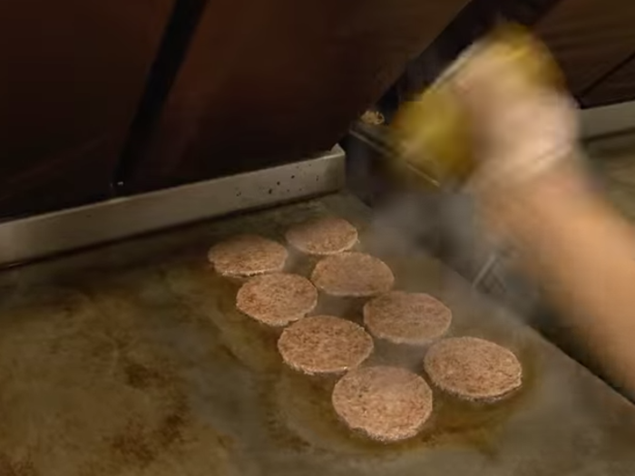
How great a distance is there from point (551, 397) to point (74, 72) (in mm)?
838

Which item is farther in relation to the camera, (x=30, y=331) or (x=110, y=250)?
(x=110, y=250)

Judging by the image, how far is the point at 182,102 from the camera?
1464mm

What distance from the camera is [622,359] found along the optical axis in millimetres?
1453

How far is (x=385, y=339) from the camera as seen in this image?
1460 mm

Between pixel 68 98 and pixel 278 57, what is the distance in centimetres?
34

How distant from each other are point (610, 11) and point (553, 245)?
2.02 feet

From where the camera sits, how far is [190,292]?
1549mm

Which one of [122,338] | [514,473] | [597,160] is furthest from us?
[597,160]

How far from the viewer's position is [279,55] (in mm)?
1442

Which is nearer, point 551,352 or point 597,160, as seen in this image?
point 551,352

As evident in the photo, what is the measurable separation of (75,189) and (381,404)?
0.70 metres

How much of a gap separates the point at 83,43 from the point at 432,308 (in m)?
0.71

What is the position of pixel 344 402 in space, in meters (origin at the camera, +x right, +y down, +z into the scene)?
(0.04, 0.24, 1.29)

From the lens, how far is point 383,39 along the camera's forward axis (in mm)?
1534

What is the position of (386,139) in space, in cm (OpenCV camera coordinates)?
(15, -22, 195)

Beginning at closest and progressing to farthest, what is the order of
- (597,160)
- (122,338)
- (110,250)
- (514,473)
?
(514,473)
(122,338)
(110,250)
(597,160)

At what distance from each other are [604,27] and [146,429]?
136 centimetres

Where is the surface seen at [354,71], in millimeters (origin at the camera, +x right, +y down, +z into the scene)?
(66, -300, 1611)

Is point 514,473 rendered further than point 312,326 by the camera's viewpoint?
No

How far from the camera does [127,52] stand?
1256 mm

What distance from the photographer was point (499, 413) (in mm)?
1297

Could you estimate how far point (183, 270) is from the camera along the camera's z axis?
1612mm
